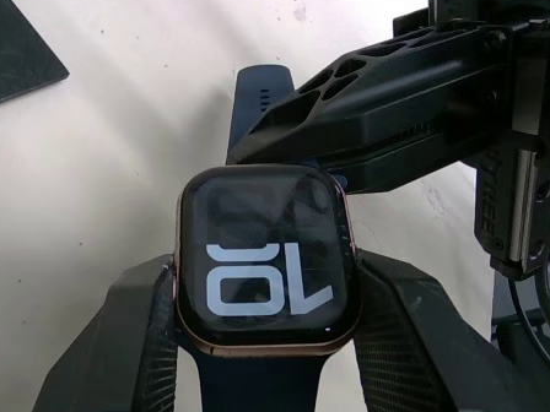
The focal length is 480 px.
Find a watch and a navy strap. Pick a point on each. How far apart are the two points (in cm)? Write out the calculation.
Watch: pixel (267, 272), depth ~ 8.9 cm
Navy strap: pixel (258, 399), depth ~ 8.8 cm
Difference across the image ~ 2.3 cm
Depth difference = 8.9 - 8.8 = 0.1 cm
Total distance = sqrt(difference across the image**2 + depth difference**2) = sqrt(2.3**2 + 0.1**2) = 2.3 cm
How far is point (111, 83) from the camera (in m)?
0.17
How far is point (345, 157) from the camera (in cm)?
10.4
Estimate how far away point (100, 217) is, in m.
0.15
